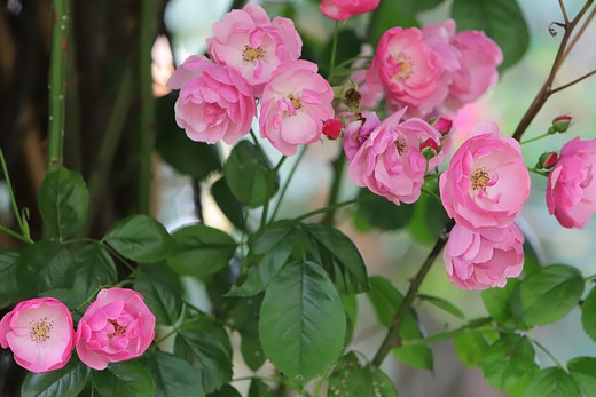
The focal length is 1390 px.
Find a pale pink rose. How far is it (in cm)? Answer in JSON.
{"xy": [485, 180], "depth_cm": 68.9}
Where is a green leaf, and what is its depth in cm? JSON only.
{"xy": [302, 322], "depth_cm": 71.9}
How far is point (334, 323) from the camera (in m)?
0.717
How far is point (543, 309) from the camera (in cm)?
78.4
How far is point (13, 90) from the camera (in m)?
1.073
